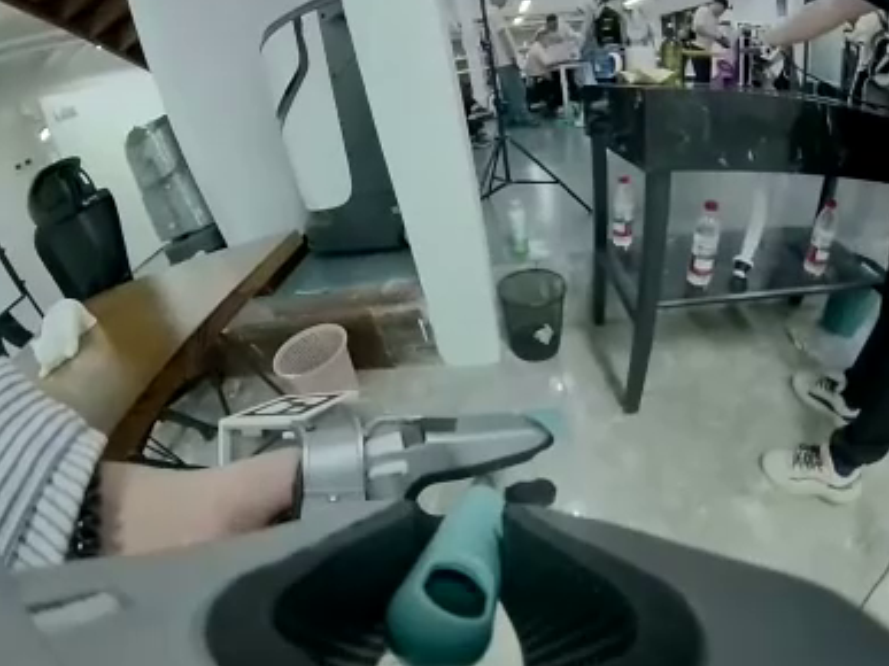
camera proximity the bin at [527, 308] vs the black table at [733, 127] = the black table
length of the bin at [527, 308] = 33.5 centimetres
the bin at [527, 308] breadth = 20.6 centimetres
